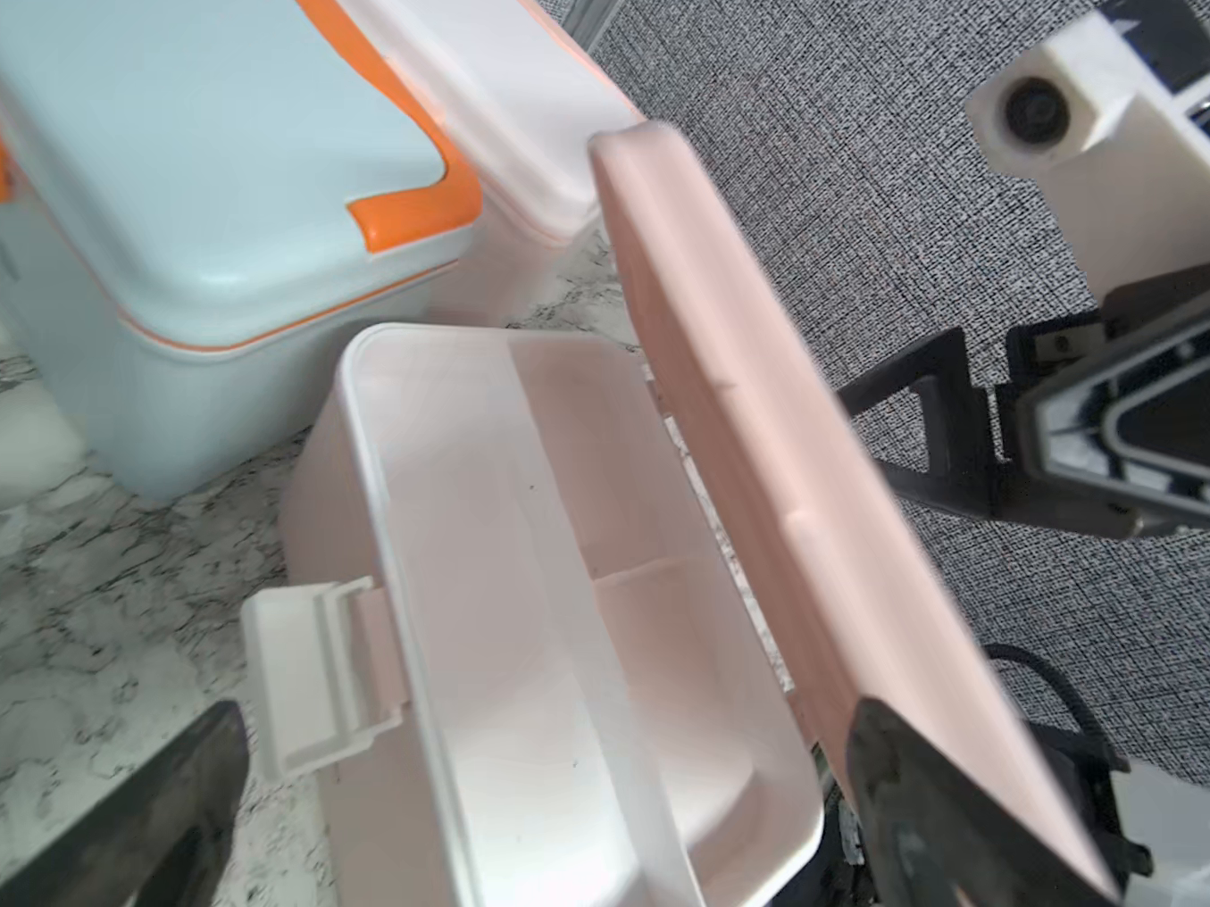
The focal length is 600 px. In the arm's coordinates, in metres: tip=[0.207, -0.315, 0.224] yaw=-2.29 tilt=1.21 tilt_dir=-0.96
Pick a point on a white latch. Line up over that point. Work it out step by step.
White latch: pixel (328, 696)
Spot straight below the gripper: (242, 828)
Offset right in the image ≈ -0.009 m (measured parallel to the ground, though from here the point appears right of the landing spot)
Offset up in the image ≈ 0.020 m
Image right, in the arm's axes = (cos(yaw), sin(yaw)) = (cos(-2.29), sin(-2.29)) = (-0.659, -0.752)
Image up, in the arm's axes = (-sin(yaw), cos(yaw)) = (0.752, -0.659)
Move = offset right × image right + offset up × image up = -0.009 × (-0.659, -0.752) + 0.020 × (0.752, -0.659) = (0.021, -0.006) m
Target = tip + move = (0.207, -0.315) + (0.021, -0.006) = (0.228, -0.321) m
Length of the move = √(0.021² + (-0.006)²) = 0.022 m
Lined up before the move (within 0.02 m)? 0.022 ≥ 0.02, so no
